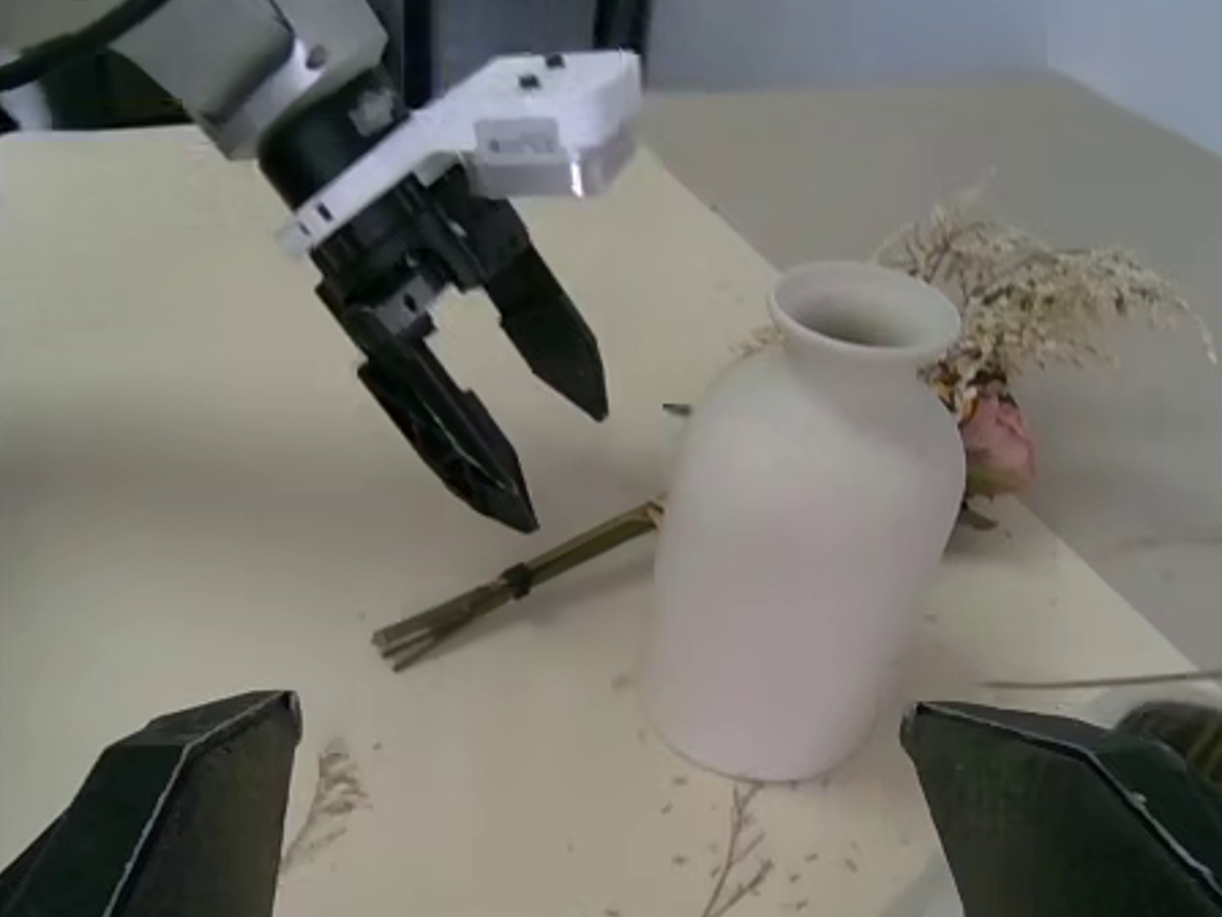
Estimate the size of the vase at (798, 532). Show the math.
Actual size: about 15.0 cm
Opposite edges: (711, 768), (896, 273)
Apparent size = sqrt((896 - 711)^2 + (768 - 273)^2) = 528 px
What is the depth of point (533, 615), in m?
0.383
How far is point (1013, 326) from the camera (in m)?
0.399
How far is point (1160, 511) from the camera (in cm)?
44.7
